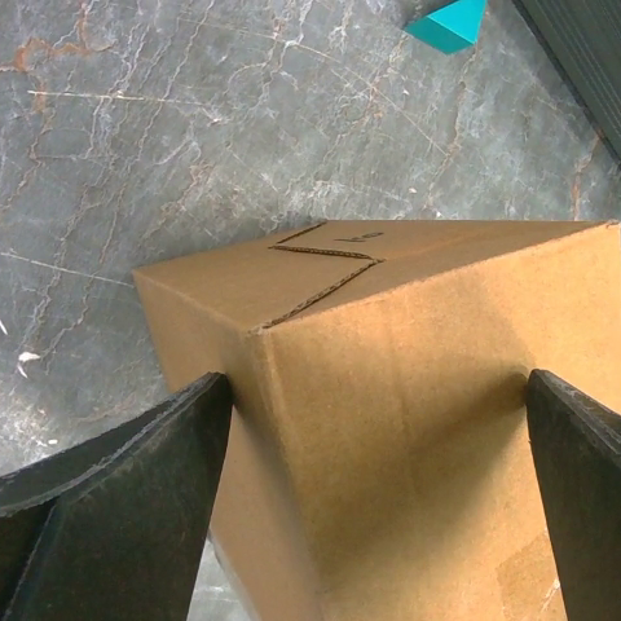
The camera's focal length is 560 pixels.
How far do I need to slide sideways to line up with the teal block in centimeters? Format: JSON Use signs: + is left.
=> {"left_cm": -4.0}
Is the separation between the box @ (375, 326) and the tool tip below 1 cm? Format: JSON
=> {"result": false}
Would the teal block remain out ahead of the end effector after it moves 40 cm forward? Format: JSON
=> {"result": false}
